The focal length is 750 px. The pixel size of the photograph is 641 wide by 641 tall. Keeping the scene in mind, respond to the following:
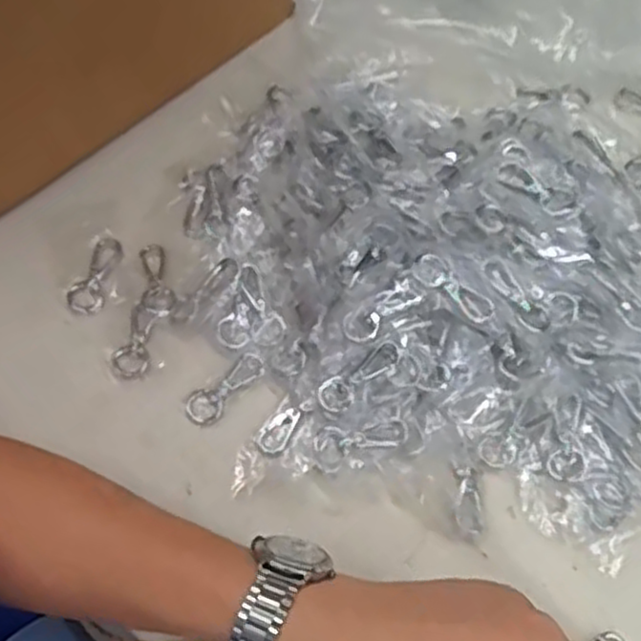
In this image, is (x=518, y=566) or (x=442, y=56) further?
(x=442, y=56)

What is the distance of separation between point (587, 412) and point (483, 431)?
0.062 metres

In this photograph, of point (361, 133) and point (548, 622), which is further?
point (361, 133)

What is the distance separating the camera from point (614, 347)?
48.6 centimetres

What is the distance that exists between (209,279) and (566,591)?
29.0 cm

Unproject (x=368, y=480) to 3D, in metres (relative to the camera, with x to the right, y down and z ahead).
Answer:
(0.028, 0.097, 0.439)

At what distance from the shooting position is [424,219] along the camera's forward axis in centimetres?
50.6

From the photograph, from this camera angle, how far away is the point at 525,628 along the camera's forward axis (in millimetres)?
321

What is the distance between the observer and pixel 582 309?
48.5 cm

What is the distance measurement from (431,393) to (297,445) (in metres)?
0.087

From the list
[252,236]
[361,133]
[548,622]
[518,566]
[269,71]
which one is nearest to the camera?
[548,622]

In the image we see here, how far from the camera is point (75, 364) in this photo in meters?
0.476

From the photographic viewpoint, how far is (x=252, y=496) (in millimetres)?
436

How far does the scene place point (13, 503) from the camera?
0.352m

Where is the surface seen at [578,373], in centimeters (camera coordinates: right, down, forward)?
(16.1, 3.5, 48.0)

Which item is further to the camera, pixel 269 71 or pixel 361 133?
pixel 269 71

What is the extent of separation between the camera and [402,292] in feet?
1.548

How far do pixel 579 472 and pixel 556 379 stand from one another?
5.7cm

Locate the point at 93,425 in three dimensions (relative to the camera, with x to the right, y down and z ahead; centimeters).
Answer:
(-14.2, 6.6, 45.6)

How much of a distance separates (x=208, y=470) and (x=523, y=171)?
29.5 cm

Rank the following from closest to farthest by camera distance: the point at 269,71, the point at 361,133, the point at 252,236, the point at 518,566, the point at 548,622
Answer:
the point at 548,622
the point at 518,566
the point at 252,236
the point at 361,133
the point at 269,71

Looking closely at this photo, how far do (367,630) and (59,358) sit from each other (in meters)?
0.275

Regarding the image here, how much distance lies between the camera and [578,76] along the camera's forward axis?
0.625 metres
